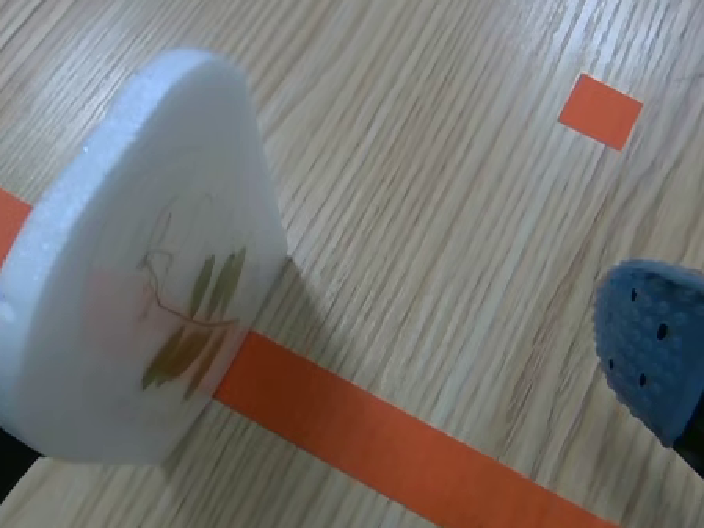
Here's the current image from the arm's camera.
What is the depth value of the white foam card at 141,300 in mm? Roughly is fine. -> 89 mm
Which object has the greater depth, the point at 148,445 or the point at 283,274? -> the point at 283,274
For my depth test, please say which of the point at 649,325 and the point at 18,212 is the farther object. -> the point at 18,212
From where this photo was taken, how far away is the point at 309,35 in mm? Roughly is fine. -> 187 mm
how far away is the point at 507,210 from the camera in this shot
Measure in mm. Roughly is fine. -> 173 mm
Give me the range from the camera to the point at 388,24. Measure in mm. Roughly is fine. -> 190 mm
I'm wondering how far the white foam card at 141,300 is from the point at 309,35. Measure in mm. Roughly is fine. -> 125 mm
